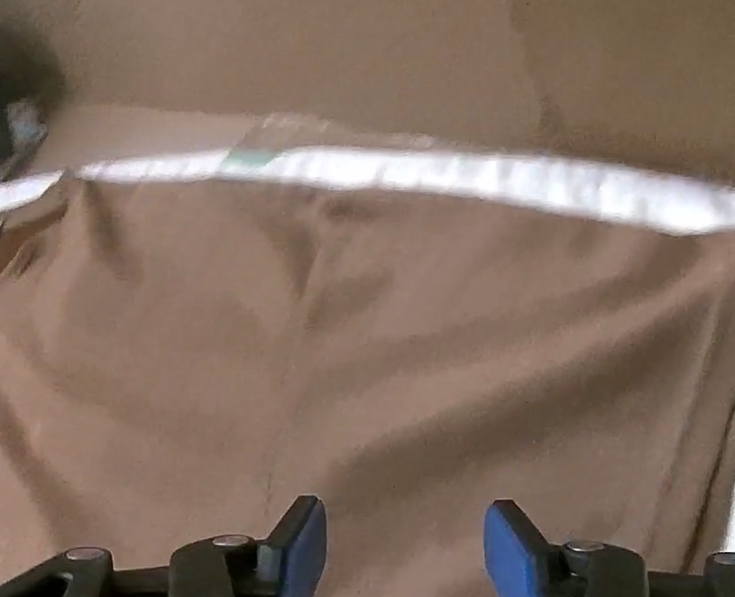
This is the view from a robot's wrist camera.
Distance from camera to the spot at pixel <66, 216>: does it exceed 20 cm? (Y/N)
Y

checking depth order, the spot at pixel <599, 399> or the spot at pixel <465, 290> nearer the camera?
the spot at pixel <599, 399>

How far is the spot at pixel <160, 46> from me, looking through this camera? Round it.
~46 cm

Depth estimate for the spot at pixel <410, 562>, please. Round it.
~21 cm

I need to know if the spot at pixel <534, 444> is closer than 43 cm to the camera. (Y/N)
Y

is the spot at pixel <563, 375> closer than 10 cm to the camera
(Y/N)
N

